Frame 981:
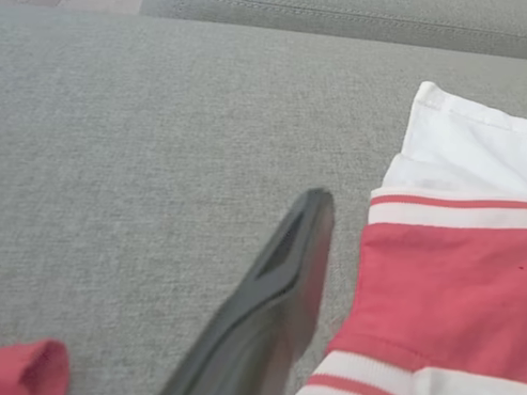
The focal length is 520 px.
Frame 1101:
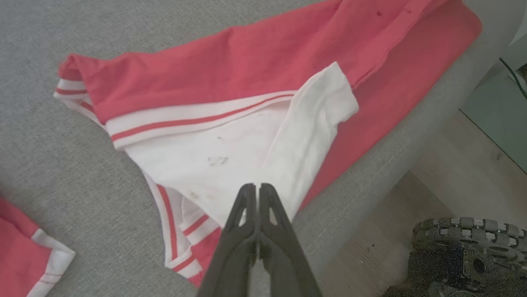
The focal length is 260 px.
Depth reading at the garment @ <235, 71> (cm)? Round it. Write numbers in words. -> twenty centimetres
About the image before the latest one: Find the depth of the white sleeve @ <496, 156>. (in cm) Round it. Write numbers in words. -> twenty-five centimetres
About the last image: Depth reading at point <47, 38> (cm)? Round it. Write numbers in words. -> nineteen centimetres
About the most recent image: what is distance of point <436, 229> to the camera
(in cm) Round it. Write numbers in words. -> forty-eight centimetres
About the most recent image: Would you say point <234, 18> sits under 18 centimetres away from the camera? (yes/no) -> no
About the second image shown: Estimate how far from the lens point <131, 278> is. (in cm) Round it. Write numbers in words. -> fifteen centimetres
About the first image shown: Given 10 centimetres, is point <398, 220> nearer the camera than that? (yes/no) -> no
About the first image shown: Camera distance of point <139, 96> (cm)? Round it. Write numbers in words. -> twenty-eight centimetres
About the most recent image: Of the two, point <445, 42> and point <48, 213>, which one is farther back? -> point <445, 42>
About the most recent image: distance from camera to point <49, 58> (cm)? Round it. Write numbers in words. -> eighteen centimetres
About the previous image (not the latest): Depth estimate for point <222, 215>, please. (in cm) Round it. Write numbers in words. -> twenty-two centimetres
